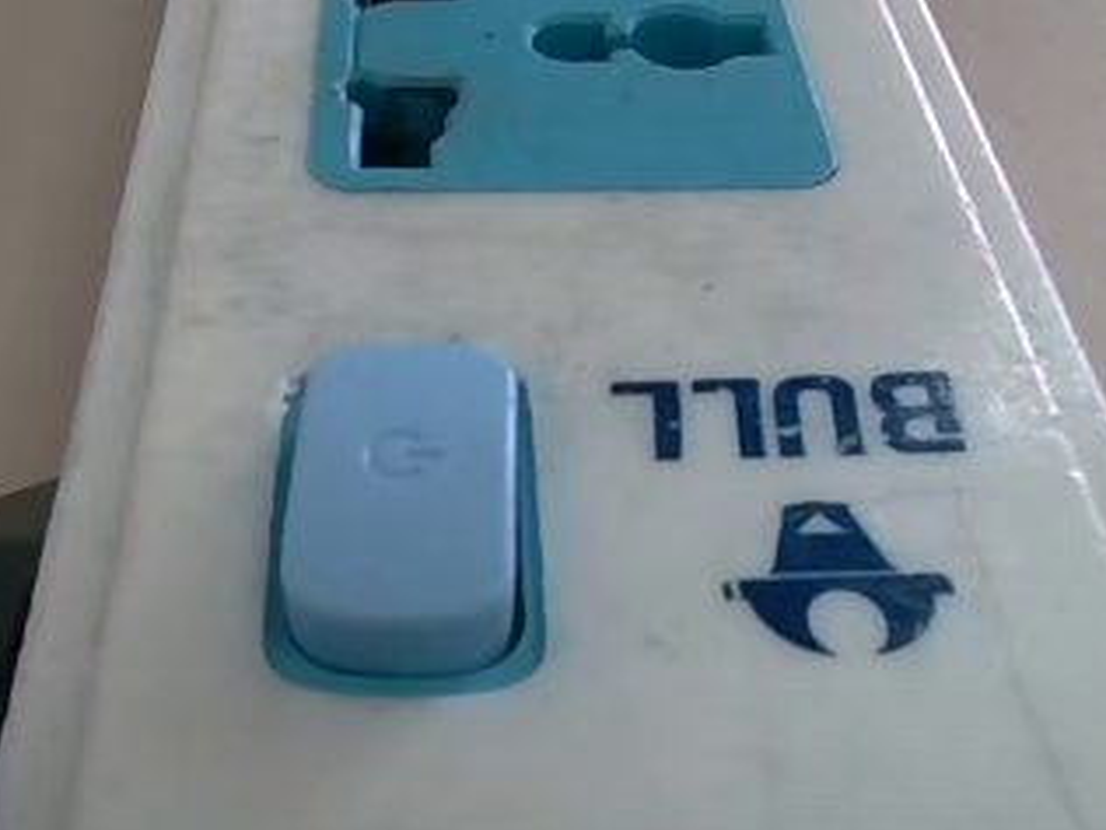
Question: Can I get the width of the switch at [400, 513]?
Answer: The true width of the switch at [400, 513] is 11 millimeters.

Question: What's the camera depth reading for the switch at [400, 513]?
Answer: The switch at [400, 513] sits 65 millimeters from the camera.

